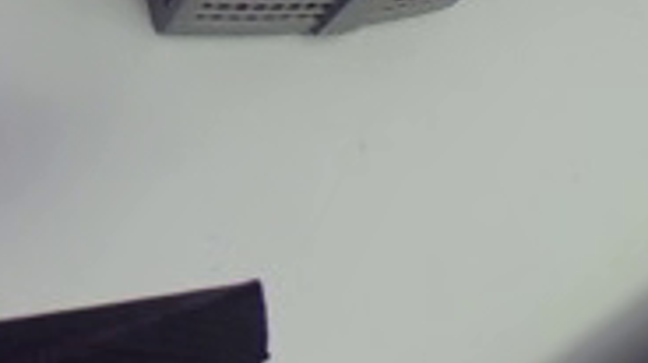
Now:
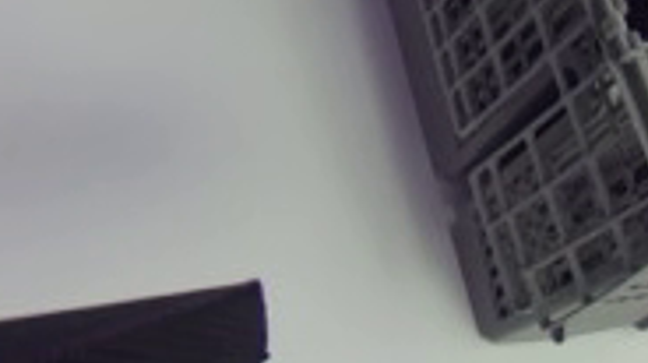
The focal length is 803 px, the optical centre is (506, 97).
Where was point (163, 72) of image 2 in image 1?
out of view
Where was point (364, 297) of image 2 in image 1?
[46, 2]
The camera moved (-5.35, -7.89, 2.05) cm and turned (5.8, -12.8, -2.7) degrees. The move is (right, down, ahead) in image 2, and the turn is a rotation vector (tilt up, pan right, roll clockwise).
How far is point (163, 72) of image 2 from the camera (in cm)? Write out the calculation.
In image 1: out of view, so can't triangulate
Depth: about 25.9 cm
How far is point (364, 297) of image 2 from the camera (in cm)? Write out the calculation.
In image 1: (46, 2)
Lens distortion: too large to triangulate
Depth: about 25.6 cm
